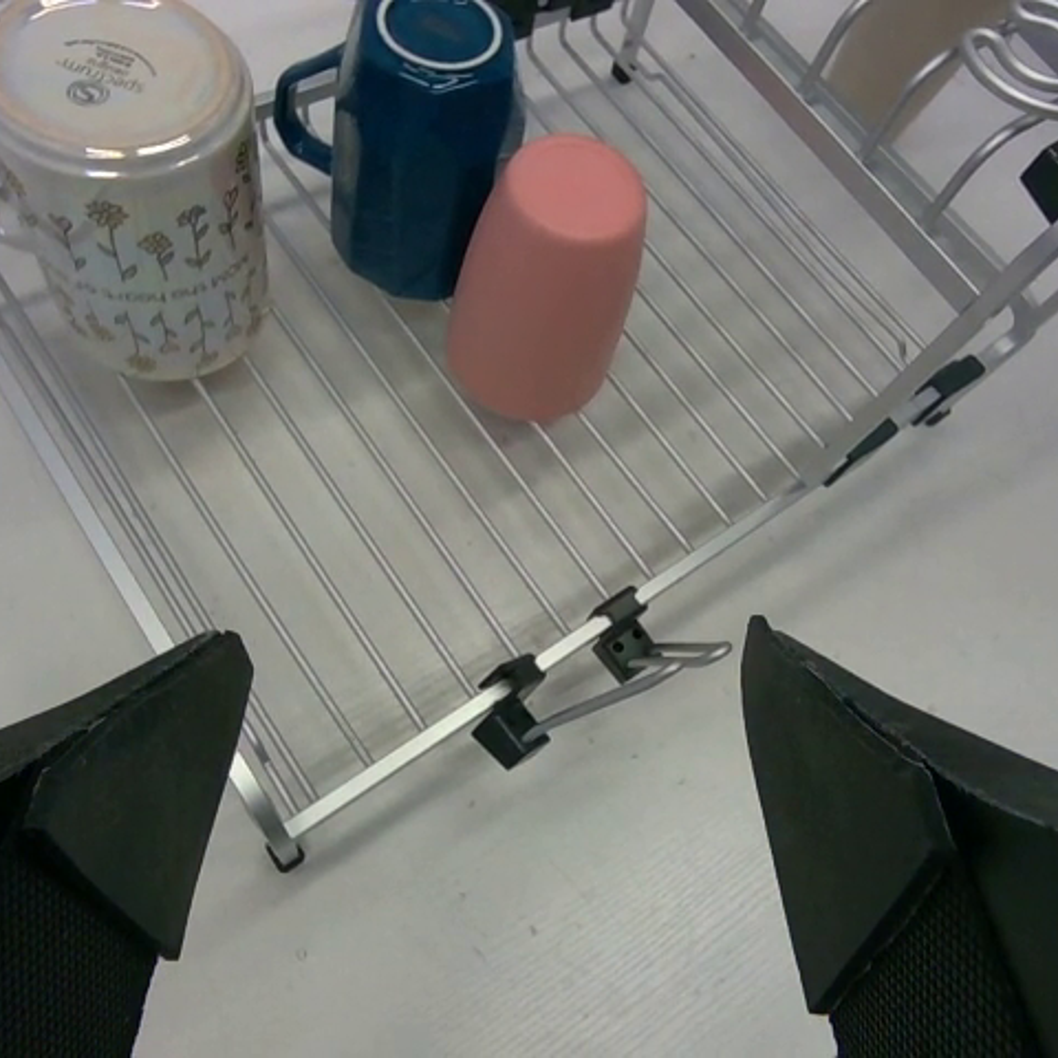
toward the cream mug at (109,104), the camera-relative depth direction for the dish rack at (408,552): closer
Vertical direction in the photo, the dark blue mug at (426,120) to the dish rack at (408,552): down.
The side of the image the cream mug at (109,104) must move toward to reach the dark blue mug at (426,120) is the right.
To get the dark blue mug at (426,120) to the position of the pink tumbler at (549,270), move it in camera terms 1.8 inches to the right, 2.3 inches down and 0.3 inches back.
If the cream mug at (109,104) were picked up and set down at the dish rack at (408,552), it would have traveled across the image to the right.
